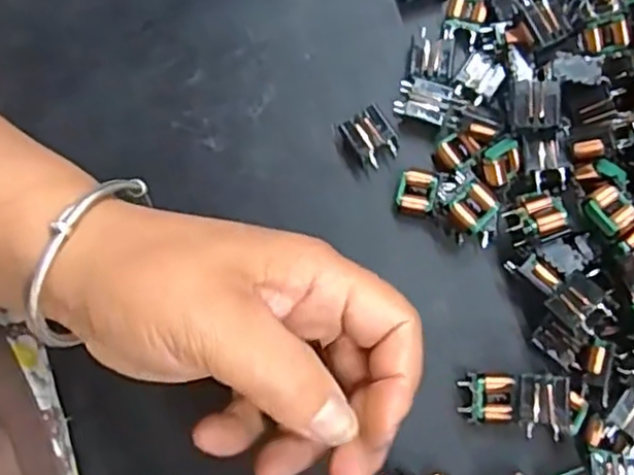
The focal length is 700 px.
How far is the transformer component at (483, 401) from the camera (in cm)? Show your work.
Edges: (456, 385), (518, 385)
True span ~ 2.5 cm
Span in pixels = 518 - 456 = 62 px
Distance = focal length * true span / span in pixels = 700 * 2.5 / 62 = 28.2 cm
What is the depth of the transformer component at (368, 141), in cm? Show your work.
Edges: (349, 118), (380, 165)
True span ~ 2.4 cm
Span in pixels = sqrt((380 - 349)**2 + (165 - 118)**2) = 56 px
Distance = focal length * true span / span in pixels = 700 * 2.4 / 56 = 30.0 cm
